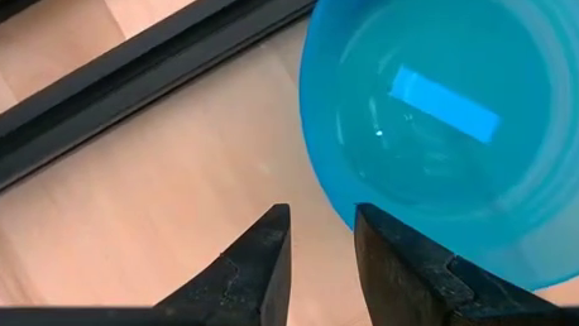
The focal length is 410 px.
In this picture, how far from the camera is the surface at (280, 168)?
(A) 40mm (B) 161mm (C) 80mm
B
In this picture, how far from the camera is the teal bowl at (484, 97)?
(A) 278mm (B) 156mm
B
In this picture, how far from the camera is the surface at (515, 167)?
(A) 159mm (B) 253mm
A
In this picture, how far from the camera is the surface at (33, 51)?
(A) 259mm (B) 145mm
B
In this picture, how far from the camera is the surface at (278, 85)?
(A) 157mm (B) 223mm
A
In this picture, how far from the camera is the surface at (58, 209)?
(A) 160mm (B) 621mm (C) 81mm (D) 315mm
A
